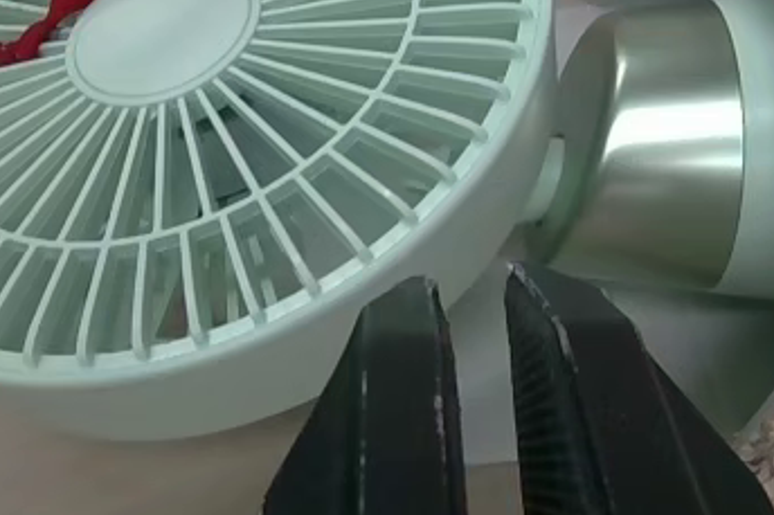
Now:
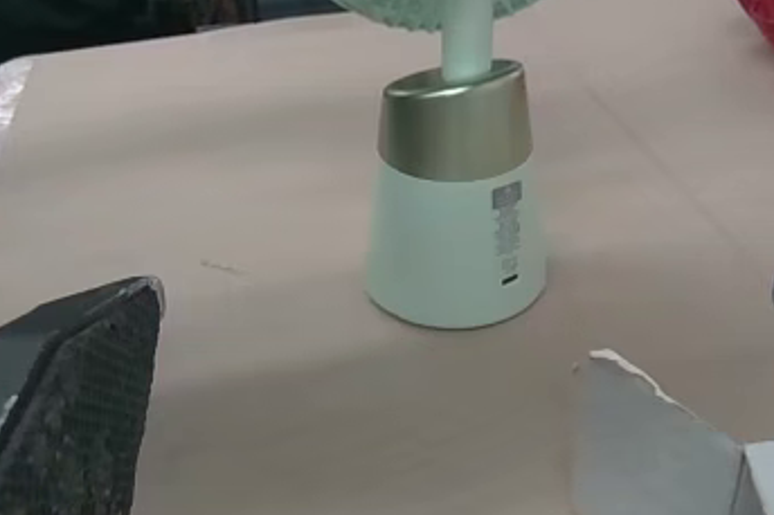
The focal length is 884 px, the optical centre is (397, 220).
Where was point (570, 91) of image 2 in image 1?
out of view
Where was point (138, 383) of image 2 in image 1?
on the gripper
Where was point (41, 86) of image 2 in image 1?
out of view
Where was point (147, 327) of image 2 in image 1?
on the gripper
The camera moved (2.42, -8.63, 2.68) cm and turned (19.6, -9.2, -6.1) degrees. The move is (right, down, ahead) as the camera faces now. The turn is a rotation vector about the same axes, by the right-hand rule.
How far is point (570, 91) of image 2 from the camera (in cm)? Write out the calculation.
In image 1: out of view, so can't triangulate
Estimated depth ≈ 54.9 cm
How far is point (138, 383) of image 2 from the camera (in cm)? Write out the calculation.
In image 1: it moves with the camera, so can't triangulate
Estimated depth ≈ 9.2 cm
